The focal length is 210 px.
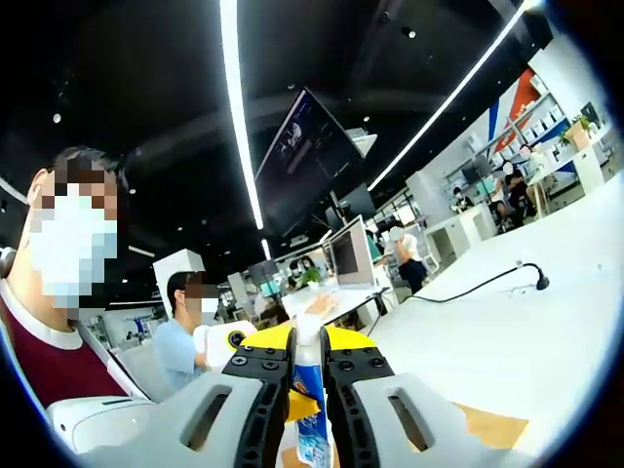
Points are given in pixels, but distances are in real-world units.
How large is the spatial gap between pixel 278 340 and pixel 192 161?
10.201ft

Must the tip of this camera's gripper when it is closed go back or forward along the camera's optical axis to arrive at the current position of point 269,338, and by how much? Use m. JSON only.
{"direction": "back", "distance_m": 0.035}

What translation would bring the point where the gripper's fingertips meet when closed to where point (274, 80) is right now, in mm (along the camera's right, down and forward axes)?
(-435, -1940, 1841)

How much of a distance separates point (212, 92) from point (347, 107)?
6.570ft

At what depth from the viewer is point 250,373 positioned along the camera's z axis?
0.061 meters

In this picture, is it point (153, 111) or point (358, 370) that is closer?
point (358, 370)

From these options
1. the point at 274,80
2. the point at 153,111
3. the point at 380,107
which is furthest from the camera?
the point at 380,107

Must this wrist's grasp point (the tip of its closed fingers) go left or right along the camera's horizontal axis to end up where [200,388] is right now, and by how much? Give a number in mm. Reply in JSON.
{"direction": "left", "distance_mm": 45}

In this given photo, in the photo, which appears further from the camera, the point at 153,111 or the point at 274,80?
the point at 274,80

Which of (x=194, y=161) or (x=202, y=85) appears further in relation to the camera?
(x=194, y=161)

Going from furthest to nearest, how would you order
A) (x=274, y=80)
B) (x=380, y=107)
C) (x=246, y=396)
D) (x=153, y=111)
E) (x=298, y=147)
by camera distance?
(x=380, y=107), (x=274, y=80), (x=153, y=111), (x=298, y=147), (x=246, y=396)

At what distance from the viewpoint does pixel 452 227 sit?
9.707 feet

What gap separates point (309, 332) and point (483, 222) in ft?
13.799

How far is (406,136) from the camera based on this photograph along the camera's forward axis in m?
3.834

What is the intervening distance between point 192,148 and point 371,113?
2.871 meters

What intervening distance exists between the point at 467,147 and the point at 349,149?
523.6 centimetres

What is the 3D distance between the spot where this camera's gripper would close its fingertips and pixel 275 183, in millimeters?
961

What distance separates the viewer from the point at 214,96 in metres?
1.769

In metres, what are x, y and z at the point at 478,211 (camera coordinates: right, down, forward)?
(3.182, -0.452, 2.901)

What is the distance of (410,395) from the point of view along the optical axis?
0.042 meters

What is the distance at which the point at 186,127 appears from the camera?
6.429 feet

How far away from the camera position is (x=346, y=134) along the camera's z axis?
0.635 m

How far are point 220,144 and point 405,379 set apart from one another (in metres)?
3.017

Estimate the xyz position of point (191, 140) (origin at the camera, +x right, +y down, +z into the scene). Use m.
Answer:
(-1.537, -1.231, 2.173)

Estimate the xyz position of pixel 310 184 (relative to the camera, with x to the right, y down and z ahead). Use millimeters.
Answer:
(5, -208, 836)

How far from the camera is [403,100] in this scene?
2.764m

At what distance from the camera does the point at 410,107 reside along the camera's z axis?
294.9 centimetres
